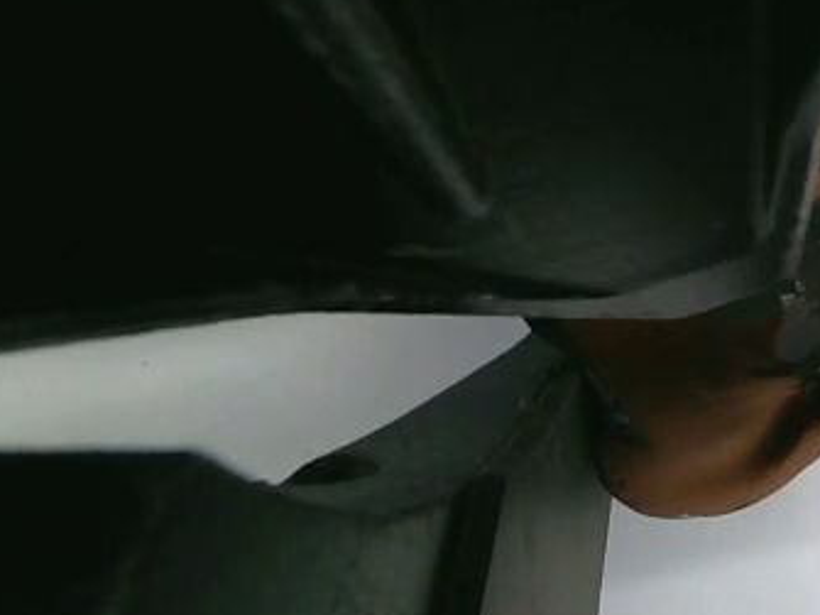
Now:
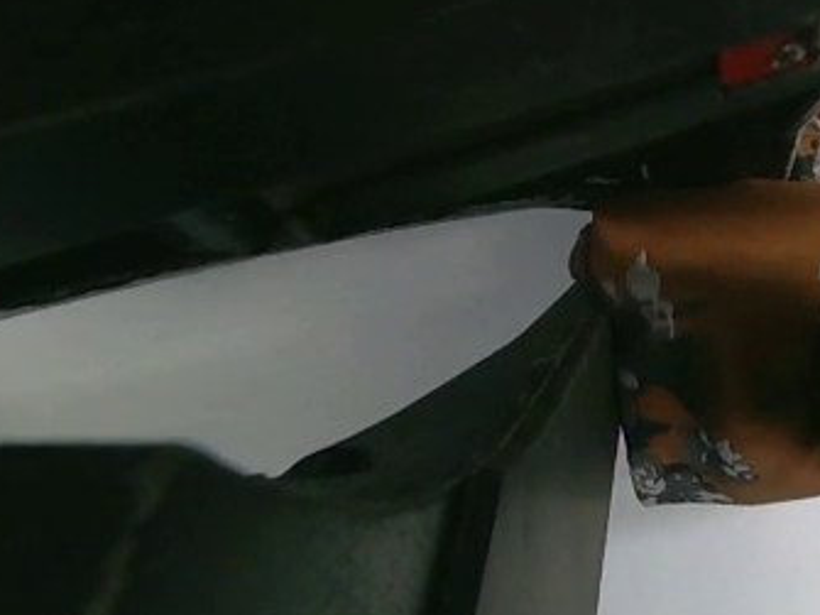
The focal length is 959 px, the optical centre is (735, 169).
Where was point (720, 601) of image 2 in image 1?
hidden
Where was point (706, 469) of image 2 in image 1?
moved
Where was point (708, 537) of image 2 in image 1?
hidden
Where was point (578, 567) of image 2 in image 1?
on the gripper
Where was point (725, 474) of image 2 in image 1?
moved
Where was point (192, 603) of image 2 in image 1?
on the gripper
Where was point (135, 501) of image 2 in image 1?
on the gripper
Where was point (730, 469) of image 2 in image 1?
moved
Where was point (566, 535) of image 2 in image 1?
on the gripper
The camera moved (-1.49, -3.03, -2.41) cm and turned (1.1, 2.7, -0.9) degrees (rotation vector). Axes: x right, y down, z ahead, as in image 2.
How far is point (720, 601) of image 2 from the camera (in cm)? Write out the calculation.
In image 1: hidden, so can't triangulate
Depth ~ 19.2 cm
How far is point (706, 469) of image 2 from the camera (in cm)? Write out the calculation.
In image 1: it moved, so can't triangulate
Depth ~ 13.6 cm
